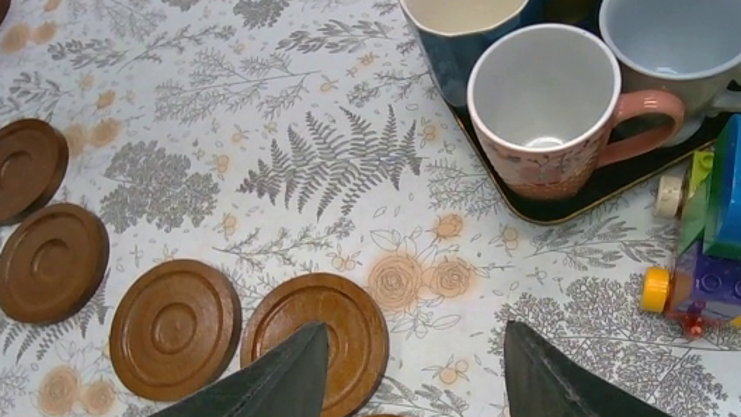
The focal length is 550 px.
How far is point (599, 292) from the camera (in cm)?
35.9
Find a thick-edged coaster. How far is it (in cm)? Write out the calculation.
Location: (52, 259)
Edges: (4, 312), (98, 219)
Span in the image = √((98 - 4)² + (312 - 219)²) = 132 px
Actual span ≈ 11.2 cm
Depth = focal length × actual span / span in the image = 550 × 11.2 / 132 = 46.7 cm
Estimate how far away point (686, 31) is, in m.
0.327
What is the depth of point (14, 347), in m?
0.463
